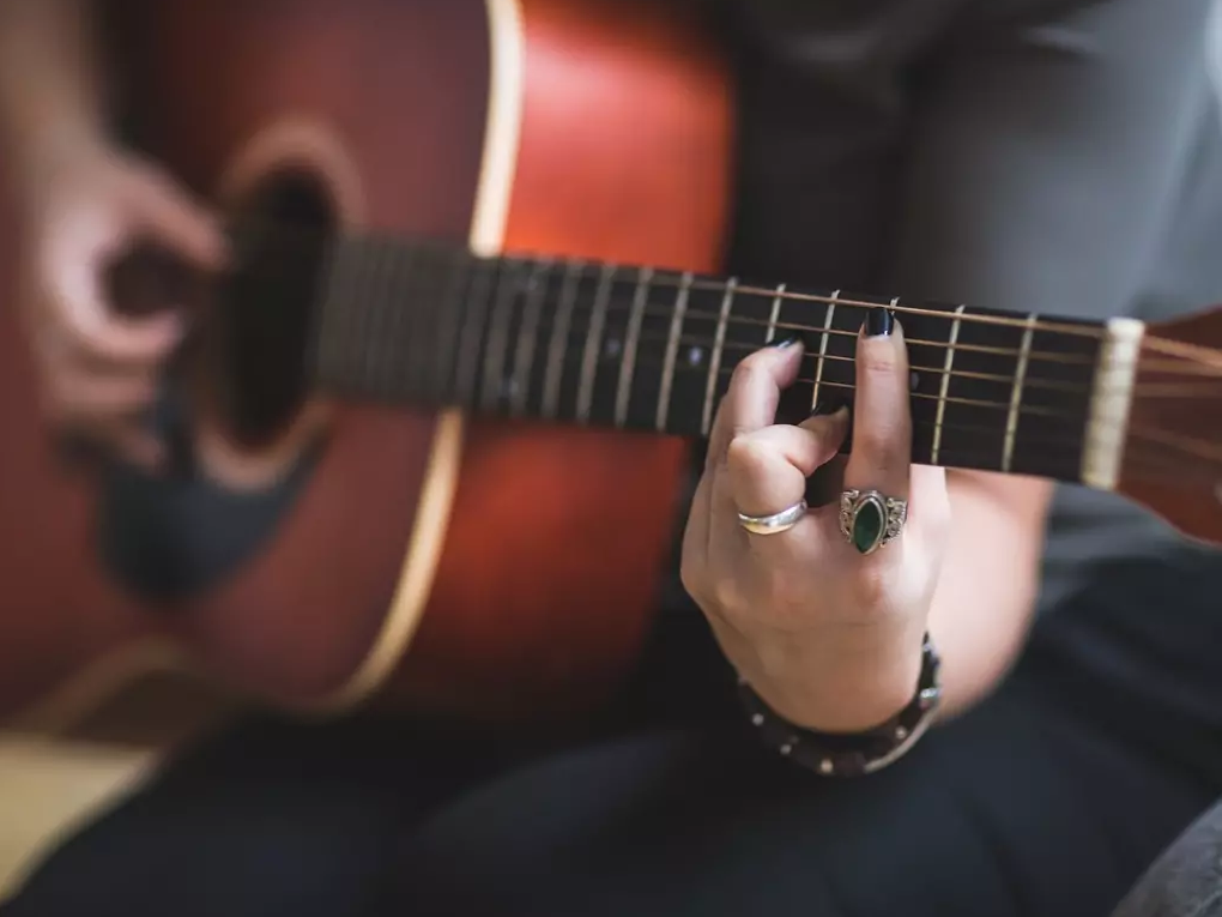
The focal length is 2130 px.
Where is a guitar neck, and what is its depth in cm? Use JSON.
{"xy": [697, 354], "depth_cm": 61.4}
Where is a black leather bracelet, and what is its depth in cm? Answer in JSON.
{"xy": [851, 743], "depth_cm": 63.7}
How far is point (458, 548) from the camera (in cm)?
78.0
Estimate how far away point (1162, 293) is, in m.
0.69
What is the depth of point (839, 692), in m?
0.61
